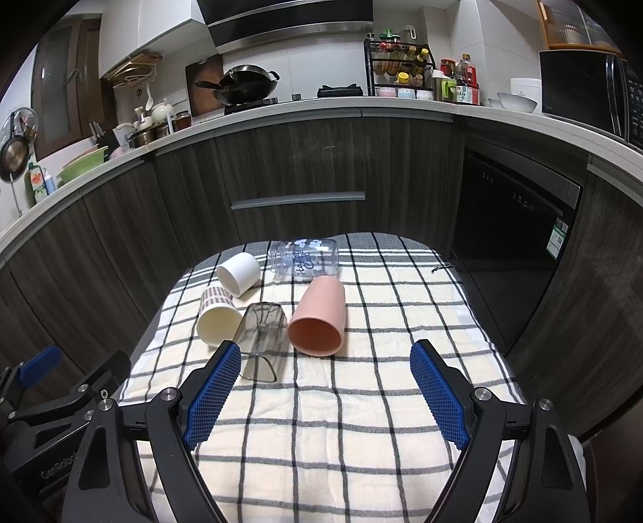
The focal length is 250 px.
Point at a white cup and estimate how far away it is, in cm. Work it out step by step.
Position in the image: (240, 273)
Edges: (229, 259), (250, 287)
Span in pixels = sqrt((250 - 229)^2 + (287 - 259)^2) = 35 px
True span: about 6.4 cm
Distance from the camera = focal length * true span / span in pixels = 250 * 6.4 / 35 = 45.7 cm
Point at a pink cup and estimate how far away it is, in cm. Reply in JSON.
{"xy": [324, 315], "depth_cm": 30.0}
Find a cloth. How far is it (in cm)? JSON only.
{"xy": [342, 440], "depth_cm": 23.4}
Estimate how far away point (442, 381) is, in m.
0.08
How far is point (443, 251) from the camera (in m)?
1.09
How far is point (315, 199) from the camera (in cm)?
100.2
